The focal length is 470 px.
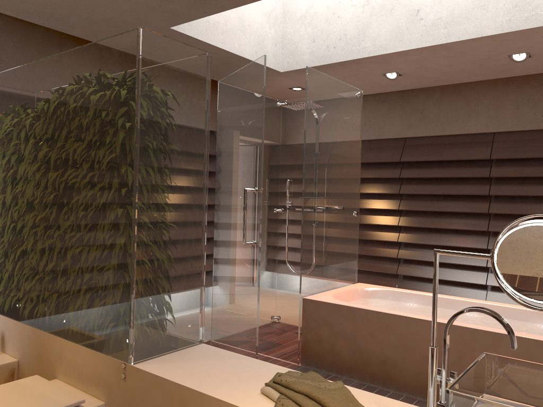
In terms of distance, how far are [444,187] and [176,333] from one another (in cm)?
418

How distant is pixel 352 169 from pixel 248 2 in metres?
1.65

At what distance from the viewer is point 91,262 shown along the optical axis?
1828 mm

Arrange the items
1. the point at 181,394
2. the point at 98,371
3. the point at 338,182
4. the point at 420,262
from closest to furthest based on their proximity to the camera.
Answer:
the point at 181,394 → the point at 98,371 → the point at 338,182 → the point at 420,262

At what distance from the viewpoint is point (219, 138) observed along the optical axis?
3914 millimetres

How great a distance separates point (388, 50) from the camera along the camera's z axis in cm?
403

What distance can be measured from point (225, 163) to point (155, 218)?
2093mm

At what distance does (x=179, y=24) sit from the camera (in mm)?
3508

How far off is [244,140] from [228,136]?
1.00 feet

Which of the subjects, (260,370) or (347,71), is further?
(347,71)

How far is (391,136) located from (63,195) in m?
4.44

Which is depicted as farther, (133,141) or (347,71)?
(347,71)

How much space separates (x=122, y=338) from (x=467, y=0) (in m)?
3.50

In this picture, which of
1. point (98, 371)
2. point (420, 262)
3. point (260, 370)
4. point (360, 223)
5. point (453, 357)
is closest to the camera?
point (260, 370)

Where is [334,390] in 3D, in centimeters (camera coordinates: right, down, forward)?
(19, 57, 143)

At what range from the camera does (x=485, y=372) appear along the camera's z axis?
127 centimetres

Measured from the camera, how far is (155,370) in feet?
5.34

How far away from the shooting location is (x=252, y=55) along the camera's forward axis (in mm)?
4357

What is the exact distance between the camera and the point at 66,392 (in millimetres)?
1740

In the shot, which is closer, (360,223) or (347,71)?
(347,71)

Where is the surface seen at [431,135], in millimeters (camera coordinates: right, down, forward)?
(1833, -779, 5373)

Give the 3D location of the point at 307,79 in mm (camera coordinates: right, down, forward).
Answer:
(267, -913, 3451)

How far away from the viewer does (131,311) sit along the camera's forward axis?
1.67 m
